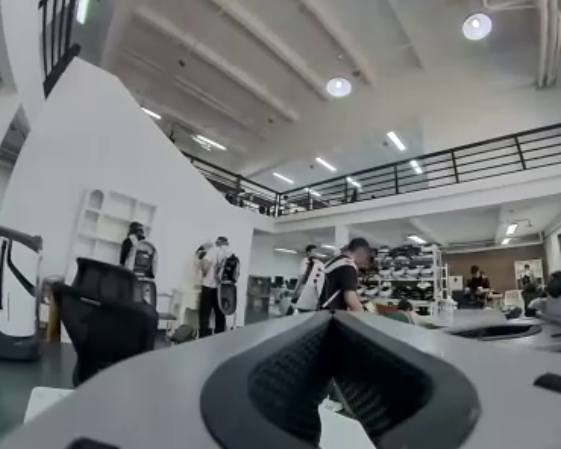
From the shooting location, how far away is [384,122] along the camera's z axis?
4.494m

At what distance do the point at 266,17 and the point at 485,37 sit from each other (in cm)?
447.6

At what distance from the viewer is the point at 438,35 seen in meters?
2.869

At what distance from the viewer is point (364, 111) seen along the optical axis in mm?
4840

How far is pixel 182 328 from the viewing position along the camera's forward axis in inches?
51.38

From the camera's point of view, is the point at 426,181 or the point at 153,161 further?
the point at 426,181

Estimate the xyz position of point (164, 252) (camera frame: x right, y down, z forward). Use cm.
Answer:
(-164.4, 40.7, 319.5)

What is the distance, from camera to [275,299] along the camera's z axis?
6021mm

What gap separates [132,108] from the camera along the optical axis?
9.850 ft

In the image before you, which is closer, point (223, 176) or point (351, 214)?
point (351, 214)

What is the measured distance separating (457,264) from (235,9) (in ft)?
29.036

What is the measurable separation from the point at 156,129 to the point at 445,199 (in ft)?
15.900

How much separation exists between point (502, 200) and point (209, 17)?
21.679 feet

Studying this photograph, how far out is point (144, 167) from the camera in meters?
3.121

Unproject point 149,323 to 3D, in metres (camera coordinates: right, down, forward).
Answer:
(-0.536, 0.399, 0.867)

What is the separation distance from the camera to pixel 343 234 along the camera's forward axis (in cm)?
470.7

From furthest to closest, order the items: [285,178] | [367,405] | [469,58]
[285,178]
[469,58]
[367,405]
